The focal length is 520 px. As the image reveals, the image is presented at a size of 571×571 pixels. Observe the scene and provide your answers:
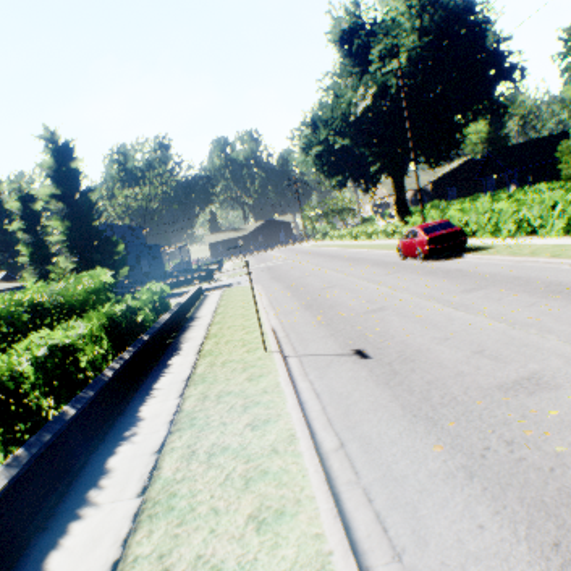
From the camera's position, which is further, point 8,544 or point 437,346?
point 437,346

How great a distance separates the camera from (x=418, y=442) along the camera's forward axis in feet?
20.7

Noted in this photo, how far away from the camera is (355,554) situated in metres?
4.32

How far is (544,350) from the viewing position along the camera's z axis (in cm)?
896

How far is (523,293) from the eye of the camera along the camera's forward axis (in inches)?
542

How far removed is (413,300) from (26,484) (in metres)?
12.5

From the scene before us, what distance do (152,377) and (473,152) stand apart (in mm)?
84547

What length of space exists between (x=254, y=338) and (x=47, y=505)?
878 cm

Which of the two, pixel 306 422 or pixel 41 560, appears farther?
pixel 306 422

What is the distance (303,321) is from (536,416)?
10.1 m

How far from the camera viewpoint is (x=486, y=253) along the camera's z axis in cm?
2286

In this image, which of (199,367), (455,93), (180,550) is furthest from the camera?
(455,93)

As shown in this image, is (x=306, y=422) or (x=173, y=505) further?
(x=306, y=422)

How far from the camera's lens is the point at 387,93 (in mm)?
50405

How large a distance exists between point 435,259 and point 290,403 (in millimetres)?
18777

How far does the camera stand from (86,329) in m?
11.2

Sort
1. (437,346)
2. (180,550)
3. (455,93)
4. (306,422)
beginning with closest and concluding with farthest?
(180,550) < (306,422) < (437,346) < (455,93)

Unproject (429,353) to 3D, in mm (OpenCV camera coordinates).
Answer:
(2580, 1302, 9995)

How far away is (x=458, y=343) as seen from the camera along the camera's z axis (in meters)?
10.3

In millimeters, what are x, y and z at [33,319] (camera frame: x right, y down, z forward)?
(-8489, 1133, 16311)

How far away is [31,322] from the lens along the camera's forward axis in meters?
16.6

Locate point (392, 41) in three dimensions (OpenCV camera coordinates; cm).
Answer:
(897, -2135, 5076)

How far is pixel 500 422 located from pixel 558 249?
48.2 feet
